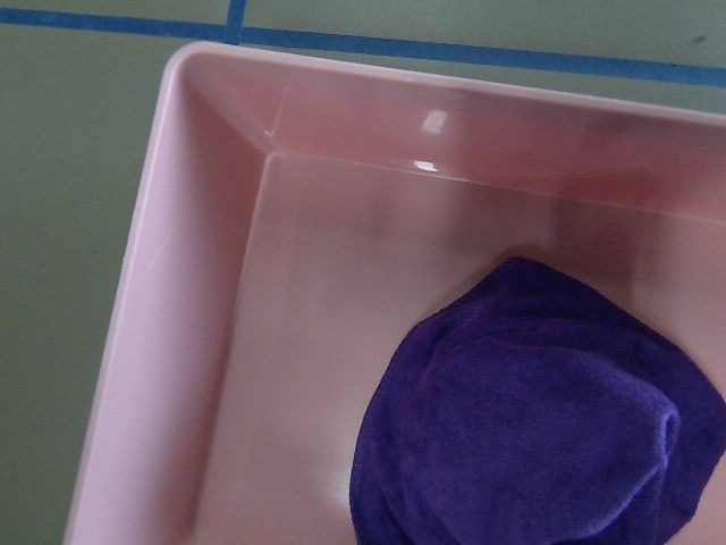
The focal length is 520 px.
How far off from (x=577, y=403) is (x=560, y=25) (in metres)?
0.209

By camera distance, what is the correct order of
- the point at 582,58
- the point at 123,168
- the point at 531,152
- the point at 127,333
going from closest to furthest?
the point at 127,333
the point at 531,152
the point at 582,58
the point at 123,168

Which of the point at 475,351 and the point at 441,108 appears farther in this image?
the point at 475,351

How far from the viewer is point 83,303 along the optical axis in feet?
1.022

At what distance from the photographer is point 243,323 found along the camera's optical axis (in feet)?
0.970

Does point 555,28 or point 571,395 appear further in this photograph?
point 555,28

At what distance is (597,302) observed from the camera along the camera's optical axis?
0.873ft

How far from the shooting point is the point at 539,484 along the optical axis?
0.203 metres

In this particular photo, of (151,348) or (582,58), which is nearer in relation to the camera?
(151,348)

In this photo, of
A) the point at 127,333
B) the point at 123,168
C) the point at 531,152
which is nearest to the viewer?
the point at 127,333

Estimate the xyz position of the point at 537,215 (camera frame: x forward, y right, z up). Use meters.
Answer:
(0.282, 0.093, 0.030)

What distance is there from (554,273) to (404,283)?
0.256ft

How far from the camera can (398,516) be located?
0.263 metres

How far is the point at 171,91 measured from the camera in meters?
0.203

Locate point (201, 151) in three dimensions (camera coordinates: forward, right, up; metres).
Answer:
(0.229, -0.071, 0.052)

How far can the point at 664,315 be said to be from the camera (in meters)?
0.271

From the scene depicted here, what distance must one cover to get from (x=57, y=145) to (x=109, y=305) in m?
0.105

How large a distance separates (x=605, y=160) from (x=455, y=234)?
0.279 ft

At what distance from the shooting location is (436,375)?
9.63 inches

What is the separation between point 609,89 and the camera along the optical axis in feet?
0.934

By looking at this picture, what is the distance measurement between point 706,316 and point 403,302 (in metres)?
0.156

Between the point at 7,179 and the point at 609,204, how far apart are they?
0.354 meters

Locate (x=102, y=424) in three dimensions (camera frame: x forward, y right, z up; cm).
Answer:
(19.9, -10.0, -5.8)
